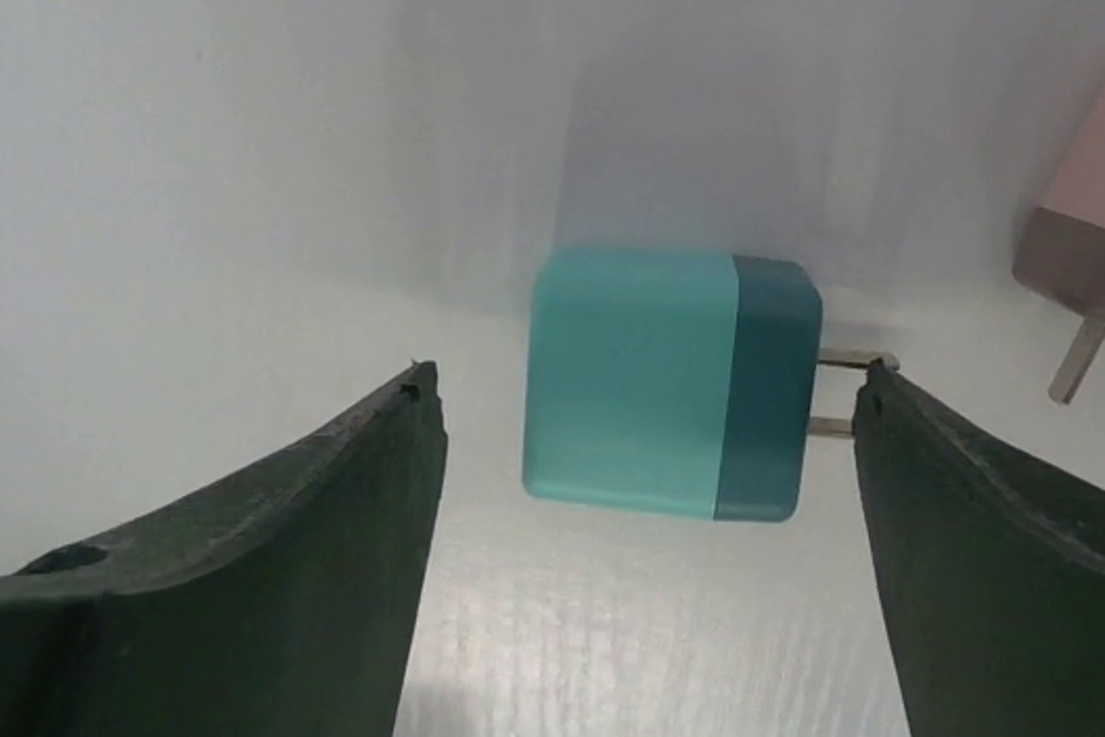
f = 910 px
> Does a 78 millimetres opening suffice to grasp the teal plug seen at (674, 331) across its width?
Yes.
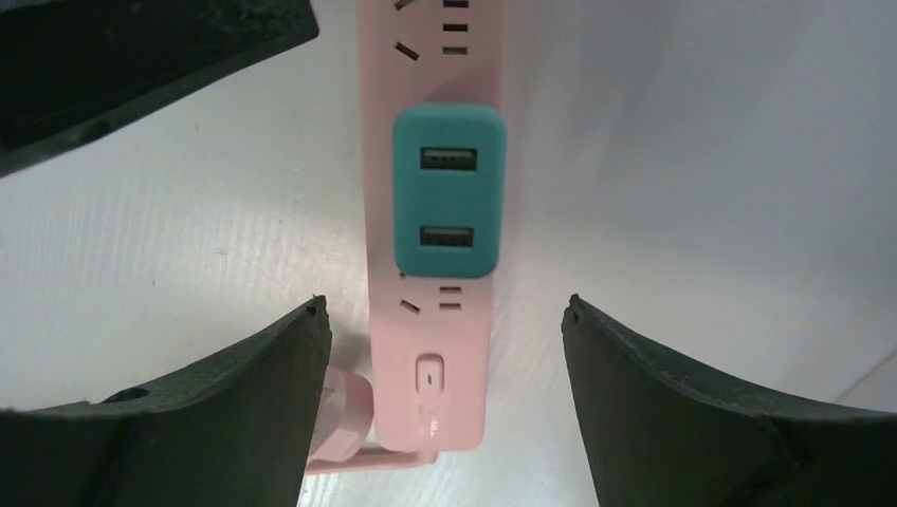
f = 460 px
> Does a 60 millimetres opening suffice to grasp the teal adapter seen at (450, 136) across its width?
Yes.
